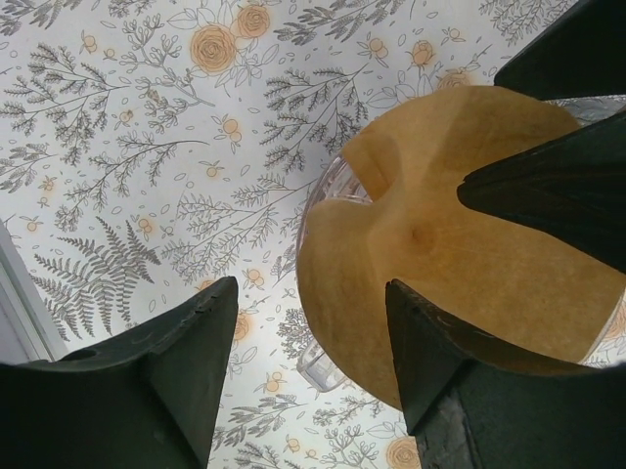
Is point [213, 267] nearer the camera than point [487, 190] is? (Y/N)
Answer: N
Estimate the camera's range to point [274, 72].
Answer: approx. 32.0 cm
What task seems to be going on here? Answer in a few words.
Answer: Placing a paper filter in a dripper
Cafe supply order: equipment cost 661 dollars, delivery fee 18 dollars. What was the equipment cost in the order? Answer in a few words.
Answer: 661 dollars
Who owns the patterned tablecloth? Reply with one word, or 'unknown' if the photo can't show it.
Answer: Unknown
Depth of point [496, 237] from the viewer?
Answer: approx. 14.4 cm
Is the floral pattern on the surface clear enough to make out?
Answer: Yes, the floral pattern is clear enough to make out.
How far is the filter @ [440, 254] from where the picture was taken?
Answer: approx. 14.9 cm
